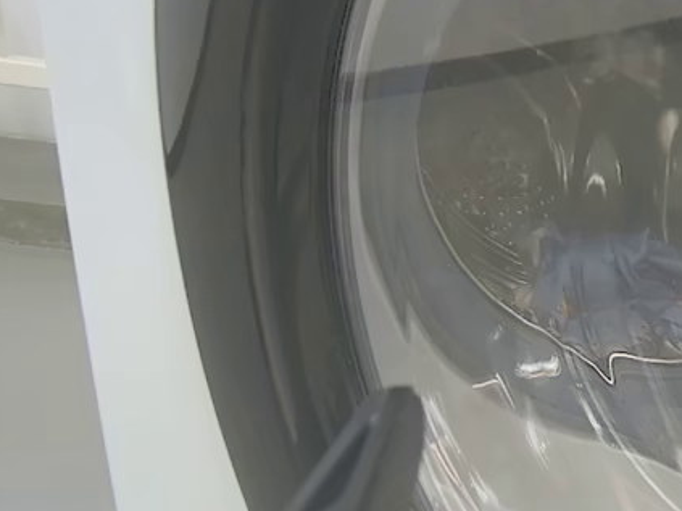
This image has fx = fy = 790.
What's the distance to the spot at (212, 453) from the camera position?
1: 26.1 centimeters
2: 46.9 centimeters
2: 46.9 centimeters
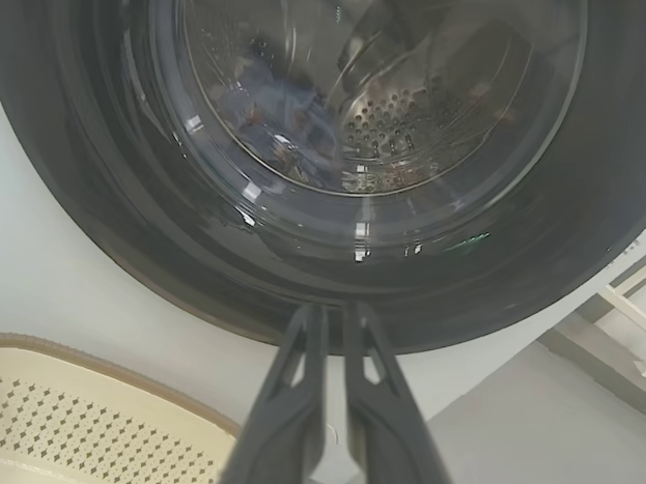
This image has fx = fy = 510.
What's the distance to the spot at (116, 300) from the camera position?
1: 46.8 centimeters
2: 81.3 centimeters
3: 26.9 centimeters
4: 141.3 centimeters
1: 46.8 centimeters
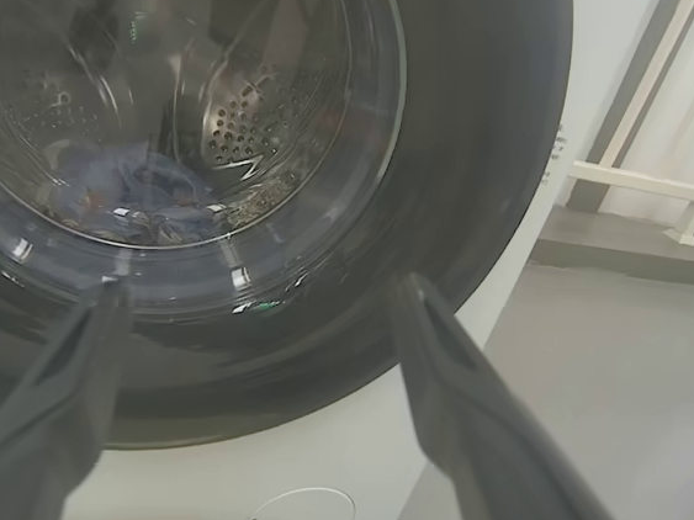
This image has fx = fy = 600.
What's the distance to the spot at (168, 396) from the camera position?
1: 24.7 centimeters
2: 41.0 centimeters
2: 41.0 centimeters
